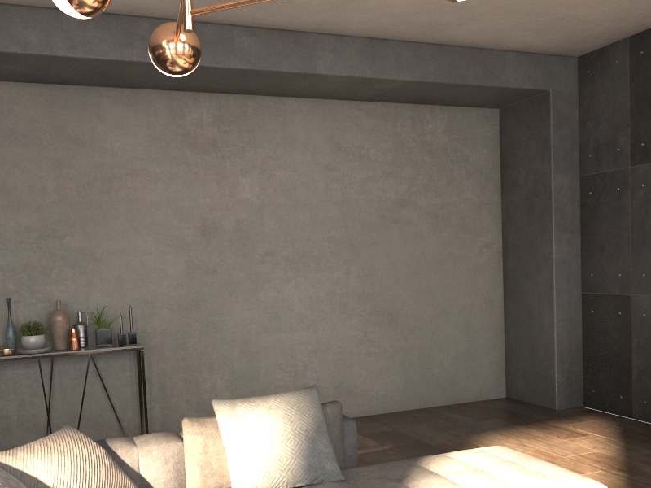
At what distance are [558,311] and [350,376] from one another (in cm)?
190

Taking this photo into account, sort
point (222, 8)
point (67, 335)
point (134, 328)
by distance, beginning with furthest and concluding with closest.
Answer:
point (134, 328)
point (67, 335)
point (222, 8)

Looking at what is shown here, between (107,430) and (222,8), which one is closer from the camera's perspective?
(222,8)

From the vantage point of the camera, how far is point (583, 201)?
20.4 ft

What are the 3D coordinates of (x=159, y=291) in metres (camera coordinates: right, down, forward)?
(-1.30, 0.38, 5.66)

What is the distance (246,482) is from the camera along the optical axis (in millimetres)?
3058

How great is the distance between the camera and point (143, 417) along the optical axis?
5.44 m

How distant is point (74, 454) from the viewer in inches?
115

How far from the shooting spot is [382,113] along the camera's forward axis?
6.43m

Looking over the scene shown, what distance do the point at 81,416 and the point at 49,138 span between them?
2073 mm

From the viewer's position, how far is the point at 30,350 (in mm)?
5016

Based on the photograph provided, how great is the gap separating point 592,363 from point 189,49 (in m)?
4.78

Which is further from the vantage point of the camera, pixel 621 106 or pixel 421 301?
pixel 421 301

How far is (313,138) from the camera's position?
6179mm

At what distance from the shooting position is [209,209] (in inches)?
230

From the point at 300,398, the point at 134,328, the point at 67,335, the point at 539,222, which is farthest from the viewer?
the point at 539,222

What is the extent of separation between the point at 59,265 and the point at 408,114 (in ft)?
10.6

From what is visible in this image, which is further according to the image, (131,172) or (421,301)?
(421,301)

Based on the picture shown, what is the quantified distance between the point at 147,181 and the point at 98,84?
2.56 ft

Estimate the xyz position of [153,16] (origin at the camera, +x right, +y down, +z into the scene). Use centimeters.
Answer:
(-114, -150, 499)

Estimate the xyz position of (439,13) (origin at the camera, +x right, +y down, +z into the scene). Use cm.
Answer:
(78, -158, 509)

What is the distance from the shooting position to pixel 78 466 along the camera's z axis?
288cm

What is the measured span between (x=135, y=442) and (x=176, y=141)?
9.81 ft
